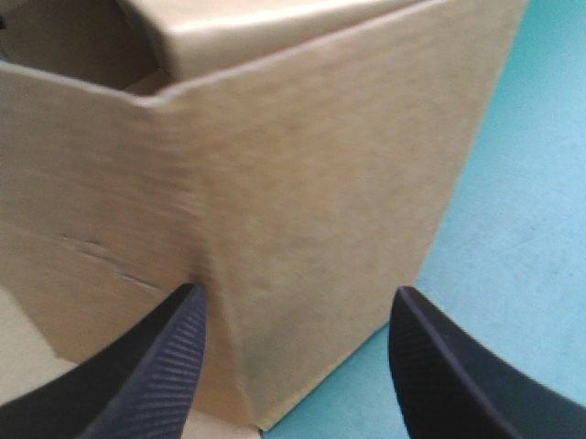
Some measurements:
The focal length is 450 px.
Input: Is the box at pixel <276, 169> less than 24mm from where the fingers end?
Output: no
